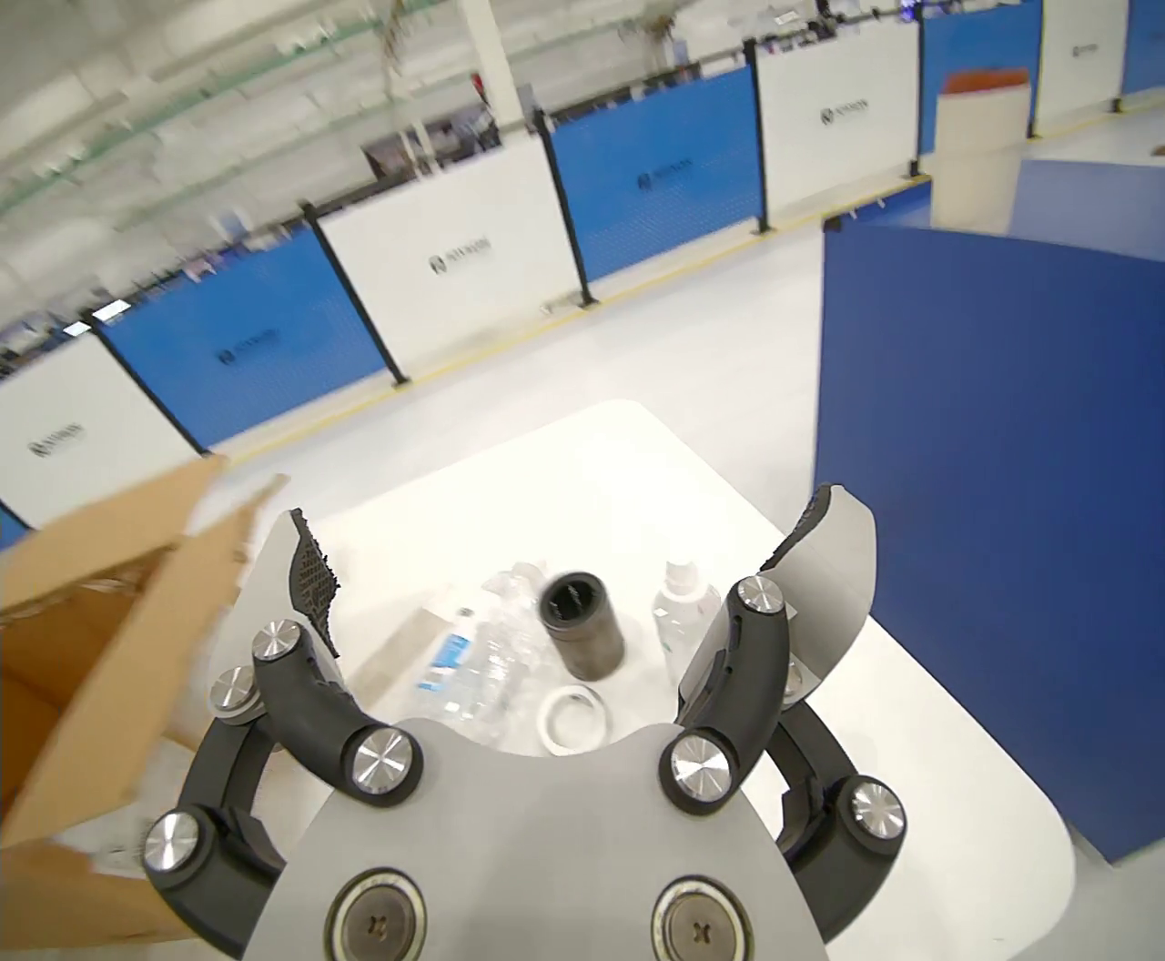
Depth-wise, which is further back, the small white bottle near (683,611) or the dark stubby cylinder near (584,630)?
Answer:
The dark stubby cylinder.
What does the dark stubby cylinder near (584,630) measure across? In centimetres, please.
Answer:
4.5 cm.
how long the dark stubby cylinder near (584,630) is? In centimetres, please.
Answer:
8.1 cm.
